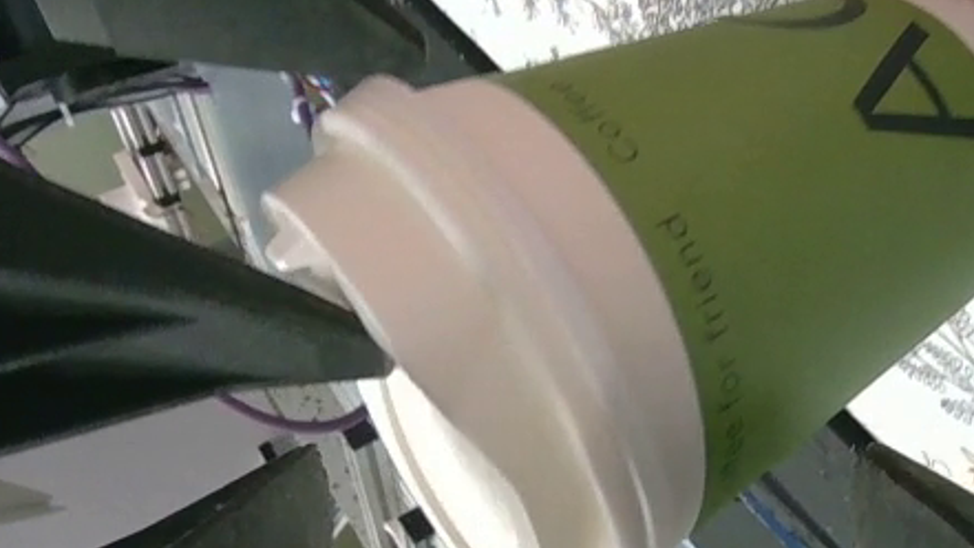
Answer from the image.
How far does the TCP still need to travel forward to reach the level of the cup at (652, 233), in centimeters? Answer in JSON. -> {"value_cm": 0.6}
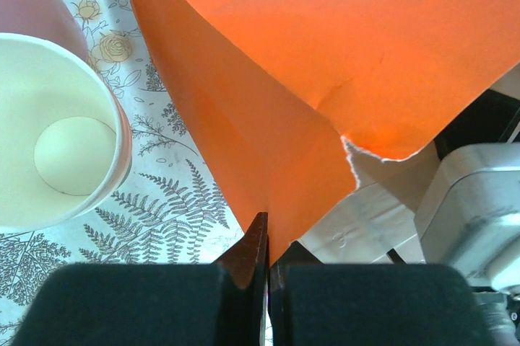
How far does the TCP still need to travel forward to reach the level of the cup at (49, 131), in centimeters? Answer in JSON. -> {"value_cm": 9.1}
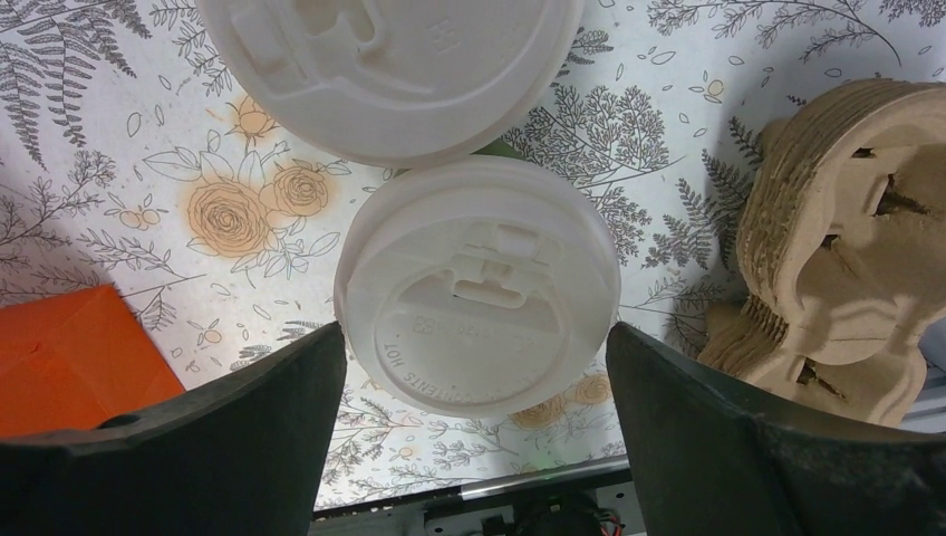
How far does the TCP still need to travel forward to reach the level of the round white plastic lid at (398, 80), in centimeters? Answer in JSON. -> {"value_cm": 2.5}
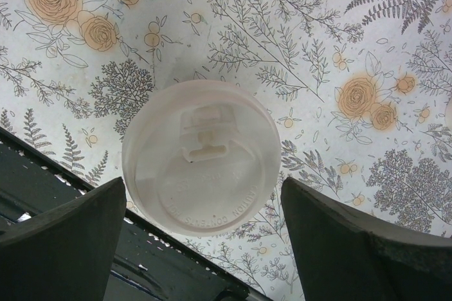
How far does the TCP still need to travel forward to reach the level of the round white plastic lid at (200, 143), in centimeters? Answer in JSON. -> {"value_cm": 0.9}
